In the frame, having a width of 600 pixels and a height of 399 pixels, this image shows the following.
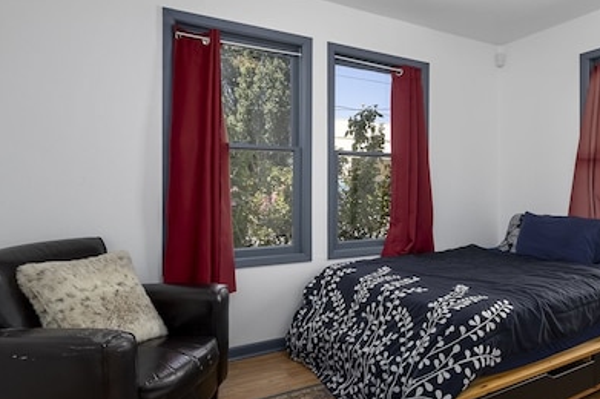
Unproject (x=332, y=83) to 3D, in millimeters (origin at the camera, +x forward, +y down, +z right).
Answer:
(3389, -902, 269)

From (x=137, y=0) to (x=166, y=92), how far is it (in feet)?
1.88

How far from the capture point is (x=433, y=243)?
379 cm

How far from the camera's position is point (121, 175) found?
2.83 metres

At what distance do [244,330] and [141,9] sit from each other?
7.13 feet

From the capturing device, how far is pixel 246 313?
3.16 meters

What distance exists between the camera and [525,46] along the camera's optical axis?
12.8ft

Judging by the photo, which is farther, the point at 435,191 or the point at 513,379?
the point at 435,191

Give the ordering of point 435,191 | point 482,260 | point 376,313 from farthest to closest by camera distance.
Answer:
point 435,191 → point 482,260 → point 376,313

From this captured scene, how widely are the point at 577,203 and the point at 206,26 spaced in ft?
10.3

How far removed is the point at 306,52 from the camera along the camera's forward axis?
10.8ft

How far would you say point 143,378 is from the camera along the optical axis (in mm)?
1854

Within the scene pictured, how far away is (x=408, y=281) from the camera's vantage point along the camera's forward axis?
8.32 ft

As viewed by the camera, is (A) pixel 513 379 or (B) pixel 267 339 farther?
(B) pixel 267 339

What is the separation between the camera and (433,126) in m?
3.86

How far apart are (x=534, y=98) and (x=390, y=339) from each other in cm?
291

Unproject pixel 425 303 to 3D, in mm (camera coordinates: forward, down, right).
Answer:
(2150, 517, 638)

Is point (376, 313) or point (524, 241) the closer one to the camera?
point (376, 313)

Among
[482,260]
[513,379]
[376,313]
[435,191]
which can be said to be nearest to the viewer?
[513,379]

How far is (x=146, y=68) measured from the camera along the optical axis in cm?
287

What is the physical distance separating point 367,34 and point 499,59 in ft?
5.14

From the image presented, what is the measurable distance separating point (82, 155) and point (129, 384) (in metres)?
1.48

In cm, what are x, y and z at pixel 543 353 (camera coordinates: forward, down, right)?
(211, 78, 124)
